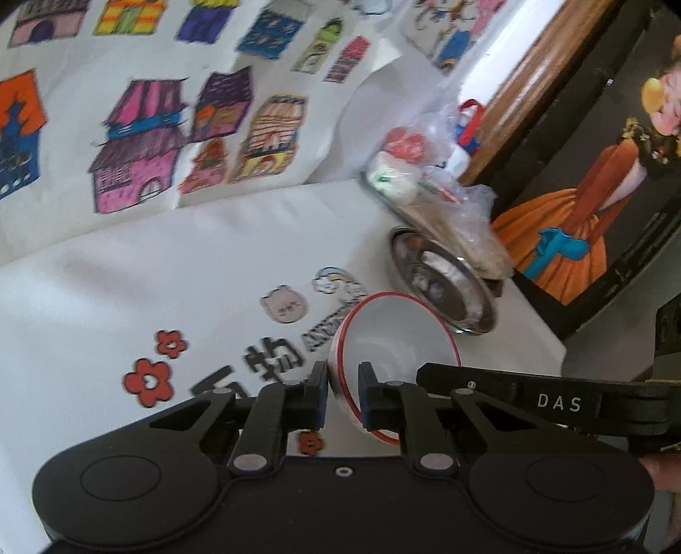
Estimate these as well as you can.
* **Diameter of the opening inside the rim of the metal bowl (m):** 0.145
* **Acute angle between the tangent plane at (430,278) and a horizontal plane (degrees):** 8
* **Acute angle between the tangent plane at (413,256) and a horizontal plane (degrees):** 27
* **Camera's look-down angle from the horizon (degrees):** 36
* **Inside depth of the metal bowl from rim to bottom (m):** 0.024
